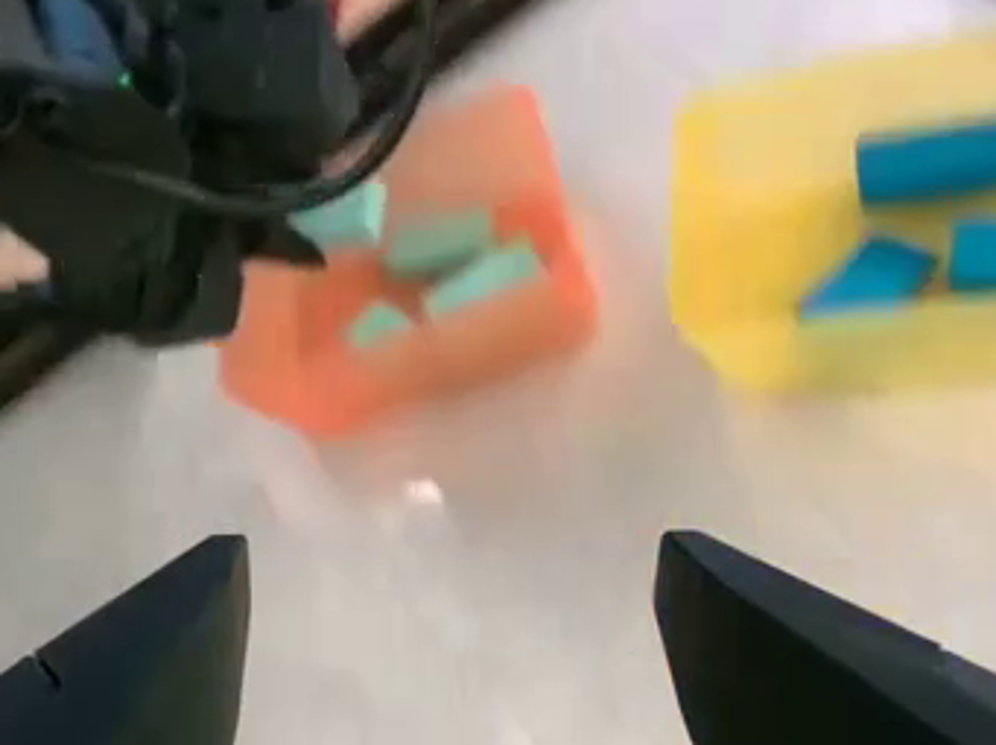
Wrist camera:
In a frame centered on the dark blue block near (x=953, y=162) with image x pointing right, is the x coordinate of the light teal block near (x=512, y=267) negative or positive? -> Negative.
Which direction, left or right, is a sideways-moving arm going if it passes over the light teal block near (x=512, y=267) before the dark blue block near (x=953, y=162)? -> Right.
